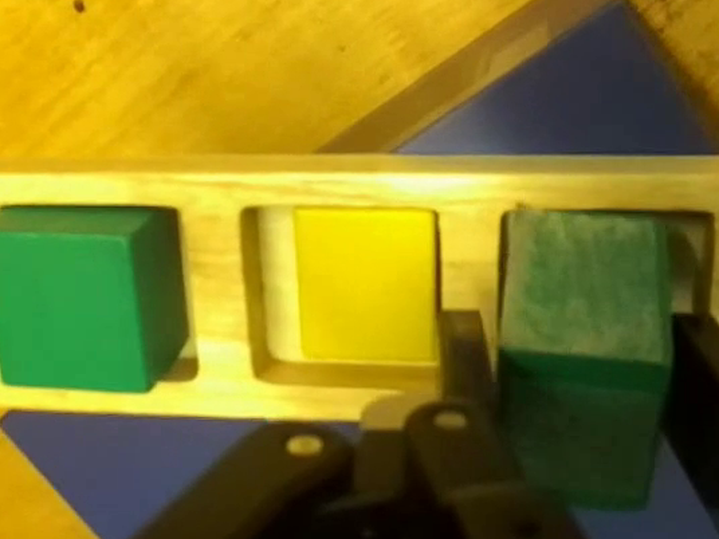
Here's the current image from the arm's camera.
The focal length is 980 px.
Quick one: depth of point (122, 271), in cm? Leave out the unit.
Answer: 17.9
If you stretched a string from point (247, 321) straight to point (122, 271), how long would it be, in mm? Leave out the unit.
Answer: 27
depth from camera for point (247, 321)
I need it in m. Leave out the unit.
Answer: 0.193
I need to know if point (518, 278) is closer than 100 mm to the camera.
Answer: No
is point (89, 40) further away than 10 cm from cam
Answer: Yes
